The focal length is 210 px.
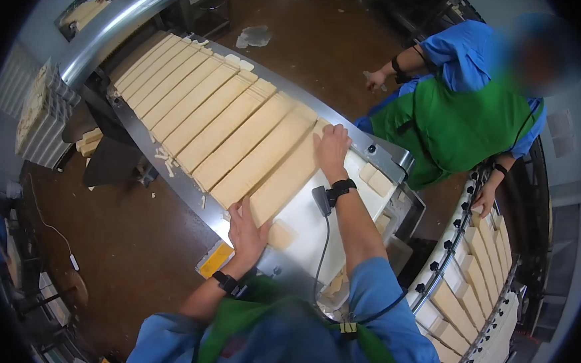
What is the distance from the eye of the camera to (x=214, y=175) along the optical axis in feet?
1.791

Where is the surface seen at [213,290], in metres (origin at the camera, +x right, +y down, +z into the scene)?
(-0.164, 0.229, 0.366)

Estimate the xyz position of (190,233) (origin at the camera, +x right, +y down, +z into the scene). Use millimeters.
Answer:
(-774, 403, 1412)

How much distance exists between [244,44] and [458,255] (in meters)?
2.504

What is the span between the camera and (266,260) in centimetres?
54.4

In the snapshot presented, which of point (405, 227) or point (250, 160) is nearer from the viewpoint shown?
point (250, 160)

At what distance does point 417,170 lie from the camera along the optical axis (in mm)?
753

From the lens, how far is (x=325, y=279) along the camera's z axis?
1.826 ft

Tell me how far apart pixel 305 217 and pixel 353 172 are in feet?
0.687

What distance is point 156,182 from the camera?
4.722ft

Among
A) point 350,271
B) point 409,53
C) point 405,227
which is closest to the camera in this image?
point 350,271

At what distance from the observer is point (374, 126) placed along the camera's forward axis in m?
0.881

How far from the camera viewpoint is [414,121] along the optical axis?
0.618 m

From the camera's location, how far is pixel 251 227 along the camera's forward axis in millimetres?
477

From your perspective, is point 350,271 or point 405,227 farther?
point 405,227

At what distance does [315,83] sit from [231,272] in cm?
188.6

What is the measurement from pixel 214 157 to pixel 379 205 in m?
0.526

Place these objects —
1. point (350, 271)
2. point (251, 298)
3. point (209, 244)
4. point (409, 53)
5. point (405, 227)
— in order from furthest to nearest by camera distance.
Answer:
point (405, 227), point (209, 244), point (409, 53), point (251, 298), point (350, 271)

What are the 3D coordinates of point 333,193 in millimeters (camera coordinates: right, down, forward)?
(100, 28, 469)

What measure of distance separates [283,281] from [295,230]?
0.515 ft

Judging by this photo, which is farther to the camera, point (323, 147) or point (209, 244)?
point (209, 244)

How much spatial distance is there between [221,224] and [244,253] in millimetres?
170

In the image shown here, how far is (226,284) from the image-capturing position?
399 millimetres
